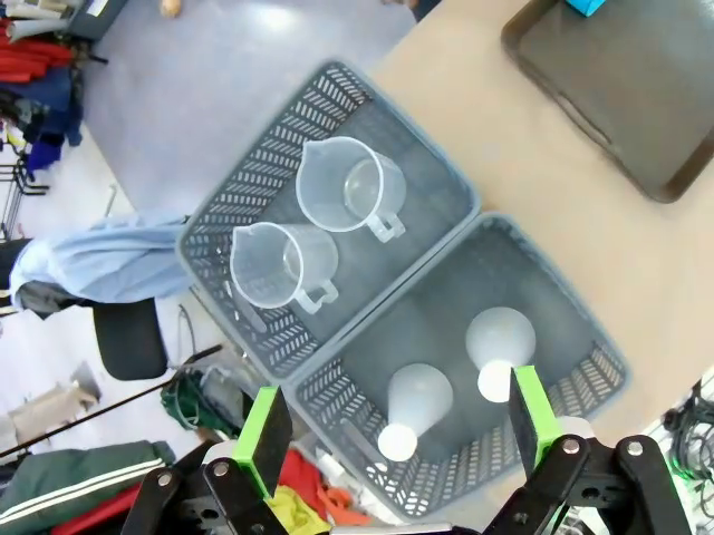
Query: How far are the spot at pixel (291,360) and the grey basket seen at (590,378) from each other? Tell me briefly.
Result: ~1.2 ft
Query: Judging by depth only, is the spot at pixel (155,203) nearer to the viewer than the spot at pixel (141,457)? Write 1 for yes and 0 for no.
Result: 0
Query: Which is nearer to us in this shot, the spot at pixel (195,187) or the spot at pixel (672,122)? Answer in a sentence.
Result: It looks like the spot at pixel (672,122) is nearer.
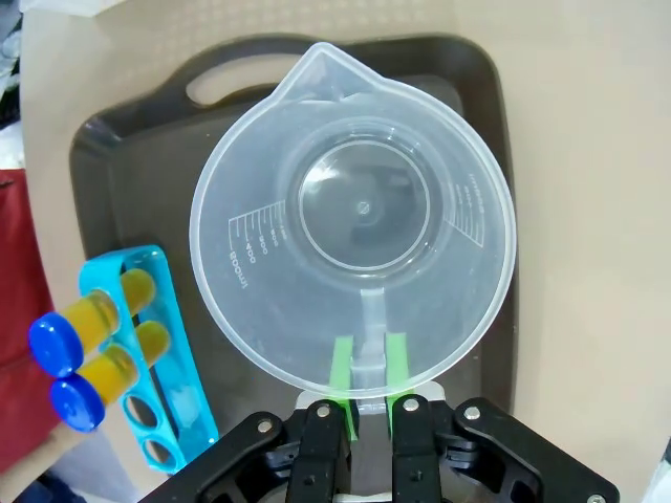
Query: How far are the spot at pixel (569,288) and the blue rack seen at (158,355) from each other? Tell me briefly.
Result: ~0.9 ft
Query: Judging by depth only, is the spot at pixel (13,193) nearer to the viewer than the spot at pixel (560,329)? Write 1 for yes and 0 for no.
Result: 0
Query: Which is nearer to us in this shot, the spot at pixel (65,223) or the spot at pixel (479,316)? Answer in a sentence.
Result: It looks like the spot at pixel (479,316) is nearer.
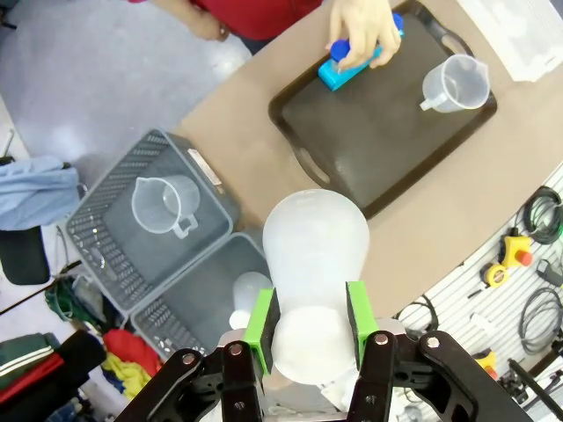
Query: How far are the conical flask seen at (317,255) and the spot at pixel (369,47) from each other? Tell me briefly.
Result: ~1.1 ft
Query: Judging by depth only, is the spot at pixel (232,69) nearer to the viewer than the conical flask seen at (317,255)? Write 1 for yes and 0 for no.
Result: 0
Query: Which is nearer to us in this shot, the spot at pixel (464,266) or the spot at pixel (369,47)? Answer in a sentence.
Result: It looks like the spot at pixel (369,47) is nearer.
